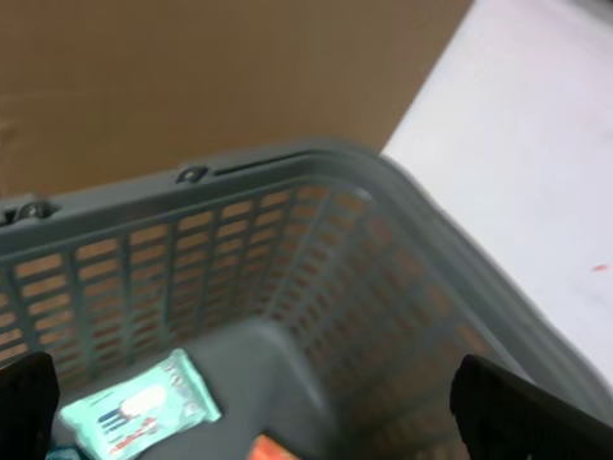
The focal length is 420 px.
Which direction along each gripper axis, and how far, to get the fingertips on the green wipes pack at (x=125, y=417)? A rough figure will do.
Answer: Left by 11 cm / down by 24 cm / forward by 19 cm
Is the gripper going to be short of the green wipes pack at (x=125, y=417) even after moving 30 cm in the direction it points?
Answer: Nope
